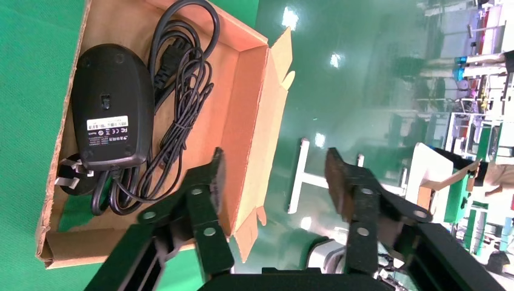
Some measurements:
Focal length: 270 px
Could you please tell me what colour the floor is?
The floor is green.
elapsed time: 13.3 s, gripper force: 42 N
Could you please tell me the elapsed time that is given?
The elapsed time is 13.3 s.
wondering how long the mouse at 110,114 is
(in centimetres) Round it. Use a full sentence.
The physical length of the mouse at 110,114 comes to roughly 10 cm.
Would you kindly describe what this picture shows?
A dark two-fingered gripper is held near an open cardboard box containing a black device with a label and bundled black cables, with a shiny floor and a cluttered work area beyond.
